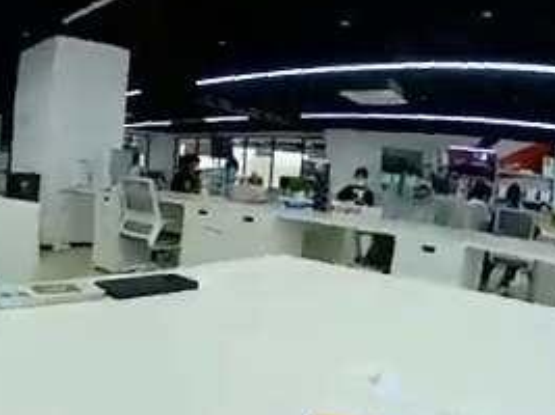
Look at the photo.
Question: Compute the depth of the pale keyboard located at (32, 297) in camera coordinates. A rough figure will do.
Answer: 0.5 meters.

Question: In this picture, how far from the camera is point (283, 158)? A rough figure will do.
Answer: It's 5.2 meters away.

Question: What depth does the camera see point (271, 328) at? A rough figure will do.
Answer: Roughly 0.5 meters.

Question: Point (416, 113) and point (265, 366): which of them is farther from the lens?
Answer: Point (416, 113) lies farther out.

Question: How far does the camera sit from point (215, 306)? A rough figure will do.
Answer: It's 0.6 meters away.

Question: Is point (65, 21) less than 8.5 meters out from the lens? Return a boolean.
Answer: true

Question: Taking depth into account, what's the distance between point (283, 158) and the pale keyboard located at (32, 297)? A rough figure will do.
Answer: That's roughly 4.8 meters.

